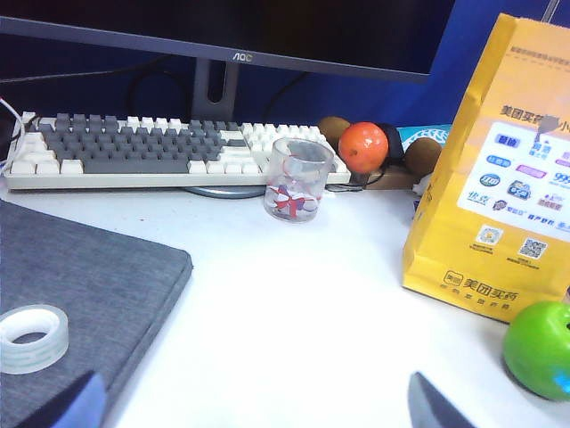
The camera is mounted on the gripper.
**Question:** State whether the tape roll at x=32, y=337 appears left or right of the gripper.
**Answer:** left

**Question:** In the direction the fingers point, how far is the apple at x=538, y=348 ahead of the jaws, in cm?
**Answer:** 18.0 centimetres

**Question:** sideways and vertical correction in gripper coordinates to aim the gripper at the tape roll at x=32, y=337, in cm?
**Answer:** left 16.9 centimetres / down 12.7 centimetres

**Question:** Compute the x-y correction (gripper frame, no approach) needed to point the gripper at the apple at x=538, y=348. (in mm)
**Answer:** right 213 millimetres / down 182 millimetres

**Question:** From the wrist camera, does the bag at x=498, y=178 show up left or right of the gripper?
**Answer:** right

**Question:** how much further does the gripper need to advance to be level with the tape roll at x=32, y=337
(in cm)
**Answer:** 13.5 centimetres

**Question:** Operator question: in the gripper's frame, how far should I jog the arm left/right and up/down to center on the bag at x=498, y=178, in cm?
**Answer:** right 19.2 centimetres / down 7.0 centimetres

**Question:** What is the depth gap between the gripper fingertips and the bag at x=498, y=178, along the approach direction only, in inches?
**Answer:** 10.8 inches

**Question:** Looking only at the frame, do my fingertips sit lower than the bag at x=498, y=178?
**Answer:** yes

